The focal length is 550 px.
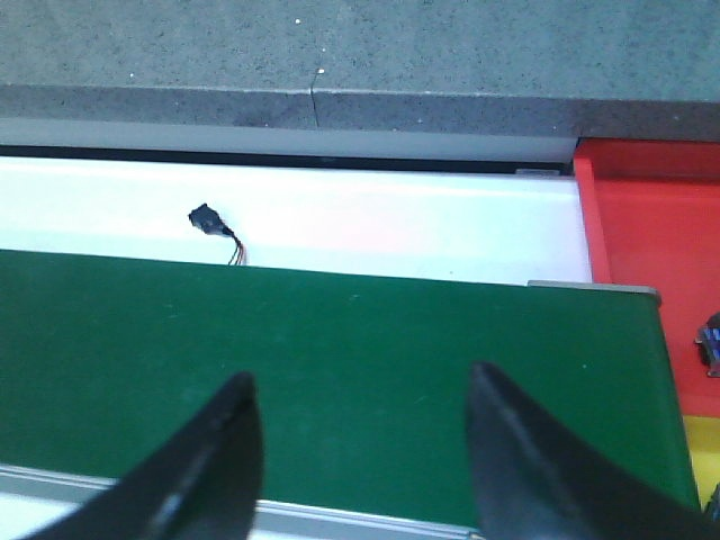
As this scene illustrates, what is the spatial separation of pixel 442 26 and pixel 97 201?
1.178 feet

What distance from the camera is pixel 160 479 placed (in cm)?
7.4

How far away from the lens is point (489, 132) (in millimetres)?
461

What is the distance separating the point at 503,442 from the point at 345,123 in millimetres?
406

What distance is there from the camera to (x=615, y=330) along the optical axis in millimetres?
328

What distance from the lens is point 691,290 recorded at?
0.42m

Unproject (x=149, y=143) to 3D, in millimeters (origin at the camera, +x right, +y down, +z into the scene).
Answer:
(-203, -112, 546)

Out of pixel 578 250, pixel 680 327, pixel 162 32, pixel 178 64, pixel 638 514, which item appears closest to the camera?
pixel 638 514

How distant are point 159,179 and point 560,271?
1.242ft

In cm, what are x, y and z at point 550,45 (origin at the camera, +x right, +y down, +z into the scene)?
(16.4, -17.8, 47.0)

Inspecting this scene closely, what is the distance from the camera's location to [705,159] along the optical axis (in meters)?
0.46

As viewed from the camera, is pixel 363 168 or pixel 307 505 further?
pixel 363 168

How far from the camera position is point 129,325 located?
354mm

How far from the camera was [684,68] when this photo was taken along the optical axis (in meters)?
0.44

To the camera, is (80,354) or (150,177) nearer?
(80,354)

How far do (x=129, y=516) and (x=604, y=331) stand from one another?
31.5 centimetres

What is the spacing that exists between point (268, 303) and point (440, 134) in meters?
0.23

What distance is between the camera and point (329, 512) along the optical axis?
0.908 feet

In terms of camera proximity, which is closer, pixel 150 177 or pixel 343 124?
pixel 343 124

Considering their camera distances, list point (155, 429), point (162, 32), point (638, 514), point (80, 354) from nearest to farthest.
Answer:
point (638, 514), point (155, 429), point (80, 354), point (162, 32)

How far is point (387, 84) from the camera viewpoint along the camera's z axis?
0.45 metres

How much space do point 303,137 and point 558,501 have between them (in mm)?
474

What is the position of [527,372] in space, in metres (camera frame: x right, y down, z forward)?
(0.097, 0.066, 0.315)
